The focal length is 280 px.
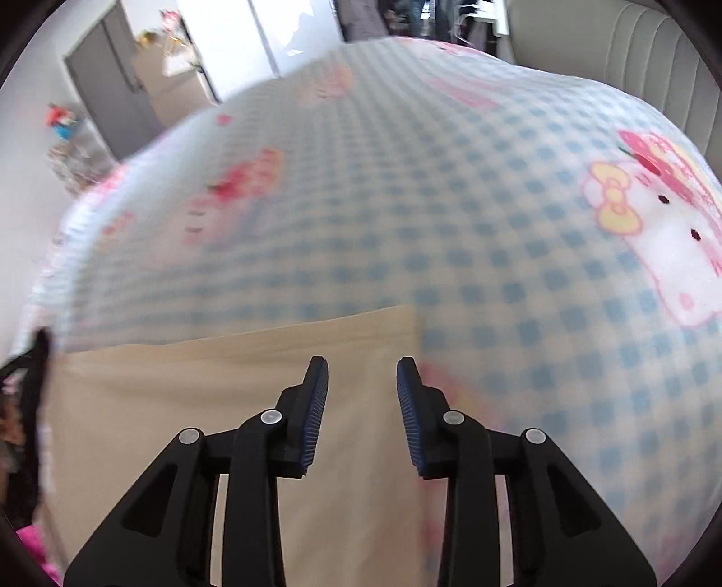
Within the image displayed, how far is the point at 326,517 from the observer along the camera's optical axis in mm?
118

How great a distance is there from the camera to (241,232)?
0.28m

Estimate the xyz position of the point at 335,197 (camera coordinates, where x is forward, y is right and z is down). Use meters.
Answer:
(0.261, -0.025, -0.094)

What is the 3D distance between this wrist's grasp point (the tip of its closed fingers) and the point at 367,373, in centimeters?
3.6

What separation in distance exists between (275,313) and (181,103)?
6.636 feet

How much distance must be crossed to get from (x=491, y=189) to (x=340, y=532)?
0.26 meters

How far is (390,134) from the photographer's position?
0.29m

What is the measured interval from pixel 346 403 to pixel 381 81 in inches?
18.93

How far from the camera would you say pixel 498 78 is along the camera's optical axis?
272 millimetres

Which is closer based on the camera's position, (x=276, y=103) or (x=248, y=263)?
(x=248, y=263)

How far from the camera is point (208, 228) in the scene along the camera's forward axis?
1.001 ft

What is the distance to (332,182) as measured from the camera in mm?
275

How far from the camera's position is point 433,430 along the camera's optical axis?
0.07 m

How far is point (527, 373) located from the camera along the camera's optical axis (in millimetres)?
133

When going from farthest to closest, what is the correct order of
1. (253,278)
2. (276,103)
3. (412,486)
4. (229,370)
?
(276,103) > (253,278) > (229,370) > (412,486)

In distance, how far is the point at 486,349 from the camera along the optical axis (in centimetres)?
14.9

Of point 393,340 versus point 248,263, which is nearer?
point 393,340

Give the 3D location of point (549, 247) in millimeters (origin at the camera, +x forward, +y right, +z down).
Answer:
(155, 127, -31)

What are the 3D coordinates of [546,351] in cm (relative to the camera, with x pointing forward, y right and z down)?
(13.2, 10.6, 3.4)

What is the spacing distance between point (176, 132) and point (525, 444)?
88.5cm

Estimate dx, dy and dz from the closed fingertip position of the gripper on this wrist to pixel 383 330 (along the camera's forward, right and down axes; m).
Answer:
(0.046, 0.013, -0.013)

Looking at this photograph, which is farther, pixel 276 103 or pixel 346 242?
pixel 276 103

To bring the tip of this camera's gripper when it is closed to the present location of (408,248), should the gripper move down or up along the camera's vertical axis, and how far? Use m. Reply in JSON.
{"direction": "up", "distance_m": 0.070}

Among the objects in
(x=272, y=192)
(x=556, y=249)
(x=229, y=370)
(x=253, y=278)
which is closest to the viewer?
(x=556, y=249)

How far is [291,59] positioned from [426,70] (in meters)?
1.31

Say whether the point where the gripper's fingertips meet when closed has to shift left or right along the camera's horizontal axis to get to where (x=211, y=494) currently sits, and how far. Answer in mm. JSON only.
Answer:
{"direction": "left", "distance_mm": 43}

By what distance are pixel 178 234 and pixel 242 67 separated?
1.52m
